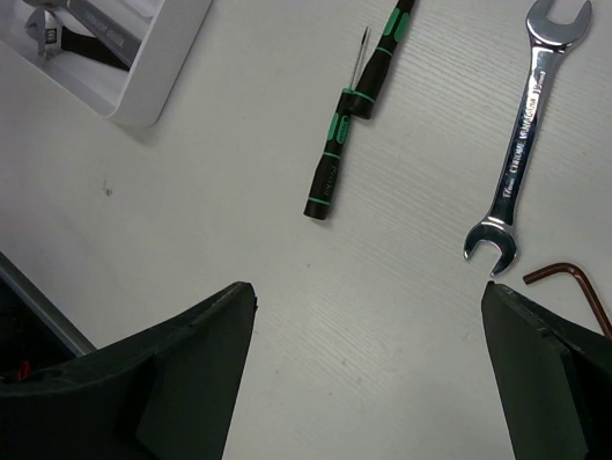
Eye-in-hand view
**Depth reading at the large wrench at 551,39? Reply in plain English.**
The camera is separated from the large wrench at 551,39 by 28.2 cm.

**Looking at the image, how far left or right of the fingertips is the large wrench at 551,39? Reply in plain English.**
Measured sideways from the fingers, the position of the large wrench at 551,39 is 11.4 cm right.

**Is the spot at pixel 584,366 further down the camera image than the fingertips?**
Yes.

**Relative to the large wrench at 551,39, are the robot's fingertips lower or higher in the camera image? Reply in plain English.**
The robot's fingertips are lower in the camera image.

